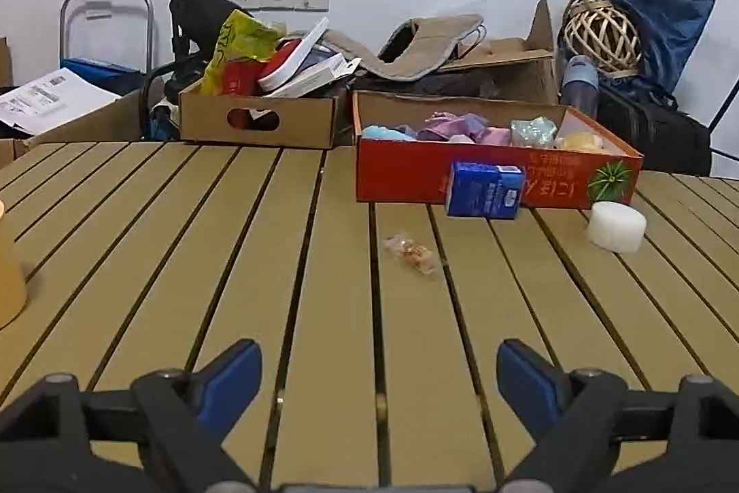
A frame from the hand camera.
Panning which way, right or left, would bring the white round sponge through the centre of the view before it exits?

right

To slide the blue tissue pack away from the white round sponge, which way should I push it, left or right, from the camera's view?

left

If this photo were mirrored side-to-side, on which side of centre would the blue tissue pack be: left or right?

left

